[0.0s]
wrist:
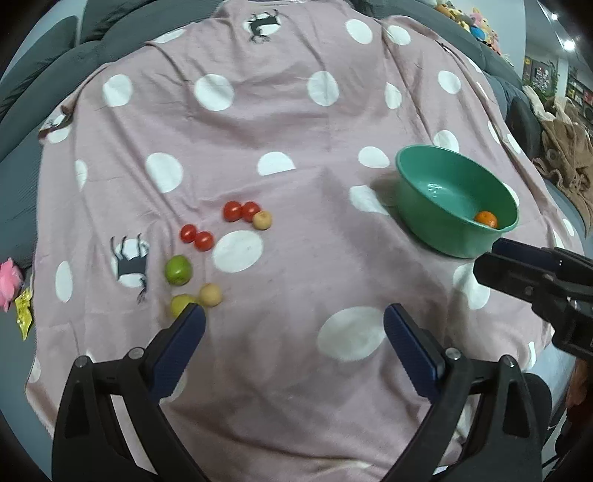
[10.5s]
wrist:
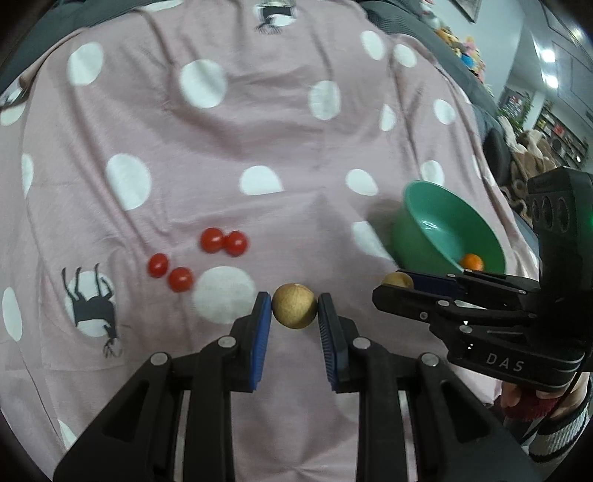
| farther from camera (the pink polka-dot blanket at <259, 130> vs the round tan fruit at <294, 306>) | the pink polka-dot blanket |
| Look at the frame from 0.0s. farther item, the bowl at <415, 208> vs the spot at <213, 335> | the bowl at <415, 208> |
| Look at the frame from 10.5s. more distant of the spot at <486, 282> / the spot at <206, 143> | the spot at <206, 143> |
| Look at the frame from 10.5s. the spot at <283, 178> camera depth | 36.2 cm |
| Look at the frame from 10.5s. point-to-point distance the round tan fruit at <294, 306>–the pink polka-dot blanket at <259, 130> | 27.6 cm |
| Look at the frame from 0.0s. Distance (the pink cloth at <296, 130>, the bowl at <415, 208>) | 26.2 cm |
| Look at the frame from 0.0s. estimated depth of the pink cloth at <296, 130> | 38.8 cm |
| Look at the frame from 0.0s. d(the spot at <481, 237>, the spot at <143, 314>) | 41.7 cm |
